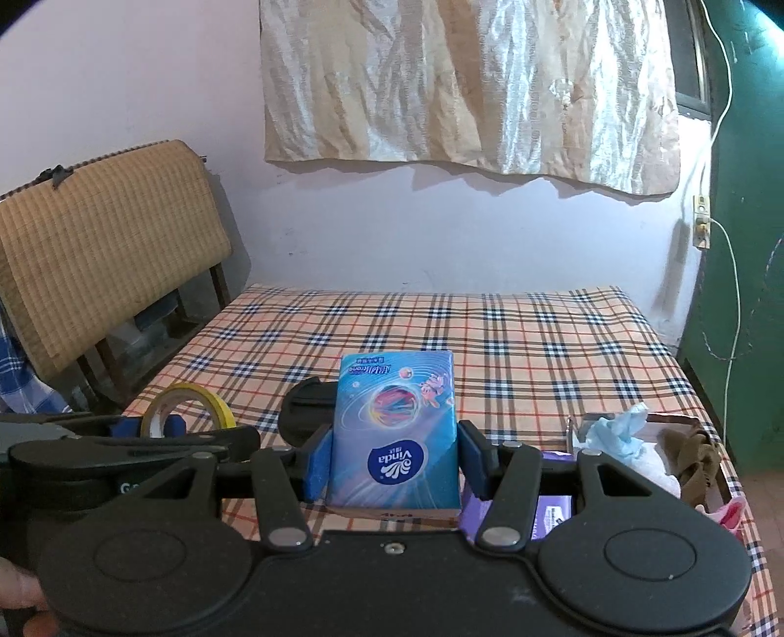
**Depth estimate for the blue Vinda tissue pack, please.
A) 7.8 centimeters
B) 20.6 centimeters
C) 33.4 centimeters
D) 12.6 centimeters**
D)

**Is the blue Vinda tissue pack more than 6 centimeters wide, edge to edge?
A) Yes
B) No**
B)

